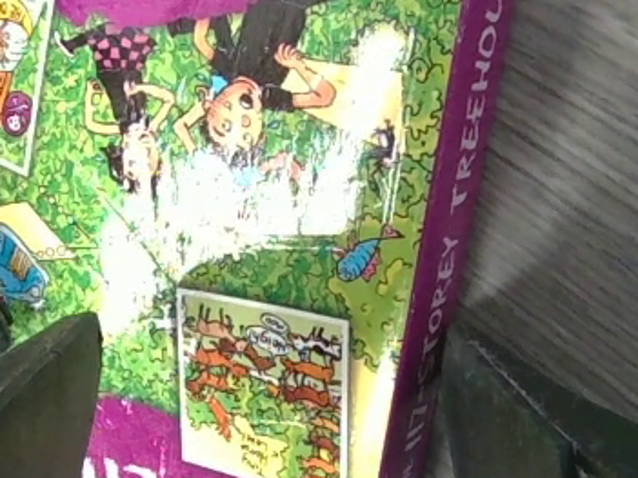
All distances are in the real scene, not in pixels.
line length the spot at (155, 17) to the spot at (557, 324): 91 mm.
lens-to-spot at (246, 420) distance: 153 mm.
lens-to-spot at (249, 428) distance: 153 mm.
